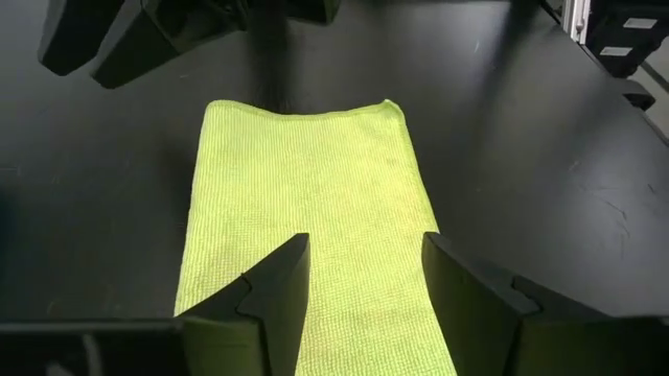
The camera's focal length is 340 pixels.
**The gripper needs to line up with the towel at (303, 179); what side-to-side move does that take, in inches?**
About 1.3 inches to the left, I think.

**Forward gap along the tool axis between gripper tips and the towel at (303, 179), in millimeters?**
The towel at (303, 179) is 128 millimeters ahead.

